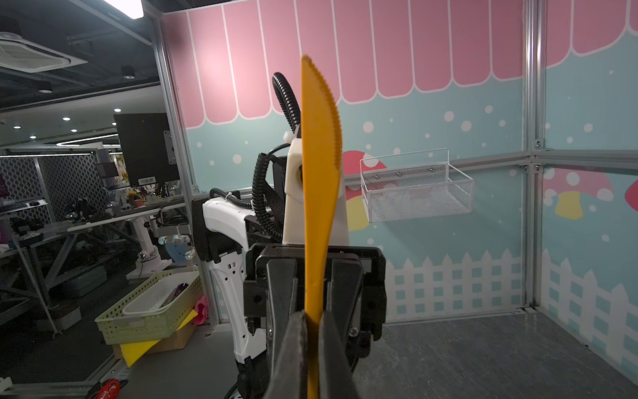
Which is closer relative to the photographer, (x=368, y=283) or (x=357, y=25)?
(x=368, y=283)

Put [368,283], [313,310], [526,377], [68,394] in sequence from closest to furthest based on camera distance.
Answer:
[313,310], [368,283], [526,377], [68,394]

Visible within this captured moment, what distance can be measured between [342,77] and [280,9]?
250mm

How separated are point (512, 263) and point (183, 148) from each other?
1.084 metres

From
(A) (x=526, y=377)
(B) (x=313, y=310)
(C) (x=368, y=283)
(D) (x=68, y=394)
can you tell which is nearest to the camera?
(B) (x=313, y=310)

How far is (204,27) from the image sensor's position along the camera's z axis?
691 mm

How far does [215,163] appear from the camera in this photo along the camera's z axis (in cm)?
76.6

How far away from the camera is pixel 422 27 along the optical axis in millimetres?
670

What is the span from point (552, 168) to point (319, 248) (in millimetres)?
862

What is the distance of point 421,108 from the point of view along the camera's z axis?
2.328 feet

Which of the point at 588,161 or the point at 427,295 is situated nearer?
the point at 588,161

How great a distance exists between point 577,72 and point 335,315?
815 millimetres

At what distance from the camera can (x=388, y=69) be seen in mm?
695

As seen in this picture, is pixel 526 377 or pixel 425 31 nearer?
pixel 526 377

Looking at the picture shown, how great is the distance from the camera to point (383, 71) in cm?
69.6

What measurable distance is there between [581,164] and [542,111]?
0.592 feet

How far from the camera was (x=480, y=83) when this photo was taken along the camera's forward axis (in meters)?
0.691

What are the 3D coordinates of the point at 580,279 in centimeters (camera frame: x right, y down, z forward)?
(65.9, 18.7, 63.5)

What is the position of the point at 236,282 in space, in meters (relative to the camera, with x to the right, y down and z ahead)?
(-0.164, 0.152, 0.484)

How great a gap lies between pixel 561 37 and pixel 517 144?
251 mm

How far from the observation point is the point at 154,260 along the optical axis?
1247mm

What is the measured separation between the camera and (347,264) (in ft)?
0.520

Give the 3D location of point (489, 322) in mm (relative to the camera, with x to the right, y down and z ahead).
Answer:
(476, 321, 702)
